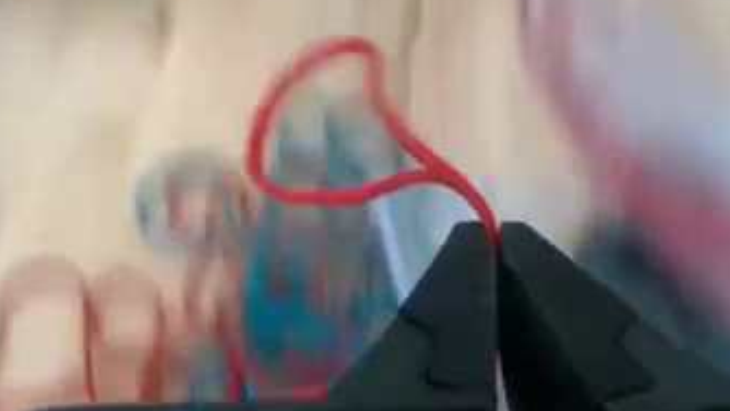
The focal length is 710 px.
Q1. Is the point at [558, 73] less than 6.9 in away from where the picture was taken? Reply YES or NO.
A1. NO.

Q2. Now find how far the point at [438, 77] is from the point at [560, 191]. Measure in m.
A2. 0.087 m.

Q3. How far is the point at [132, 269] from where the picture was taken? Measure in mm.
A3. 306 mm.

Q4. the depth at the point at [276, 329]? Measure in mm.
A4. 290 mm.

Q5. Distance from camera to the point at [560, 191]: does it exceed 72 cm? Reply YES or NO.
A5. NO.

